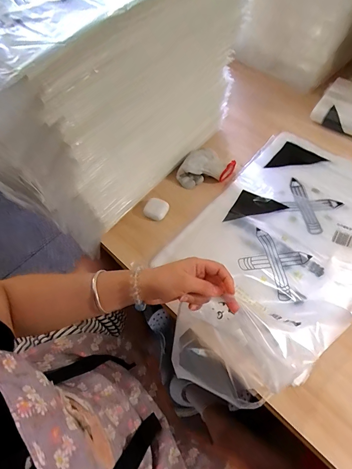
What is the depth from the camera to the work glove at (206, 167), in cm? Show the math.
Edge pixels: (176, 175), (236, 161)
True size parallel to the image plane ~ 14.3 cm
Apparent size = sqrt((236 - 176)**2 + (175 - 161)**2) = 62 px
Focal length ~ 300 px
Distance from the camera = focal length * true size / apparent size = 300 * 14.3 / 62 = 69.2 cm
